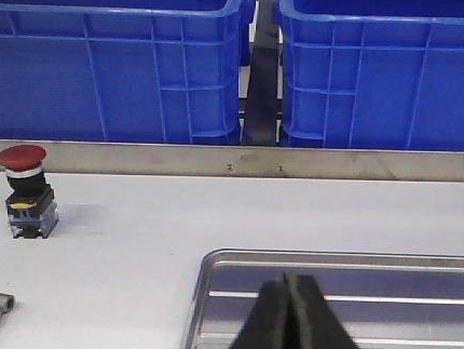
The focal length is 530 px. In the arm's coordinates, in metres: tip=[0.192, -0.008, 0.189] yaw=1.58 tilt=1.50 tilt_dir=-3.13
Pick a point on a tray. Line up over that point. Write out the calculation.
Tray: at (437, 321)
Spot straight below the gripper: below the image
Gap right in the image ≈ 0.107 m
Gap up in the image ≈ 0.215 m
Image right, in the arm's axes = (cos(yaw), sin(yaw)) = (cos(1.58), sin(1.58)) = (-0.009, 1.000)
Image up, in the arm's axes = (-sin(yaw), cos(yaw)) = (-1.000, -0.009)
Move = gap right * image right + gap up * image up = 0.107 * (-0.009, 1.000) + 0.215 * (-1.000, -0.009) = (-0.216, 0.105) m
Target = tip + move = (0.192, -0.008) + (-0.216, 0.105) = (-0.024, 0.097) m
Length of the move = sqrt((-0.216)^2 + 0.105^2) = 0.240 m
Lined up before the move (within 0.02 m)? 0.240 >= 0.02, so no
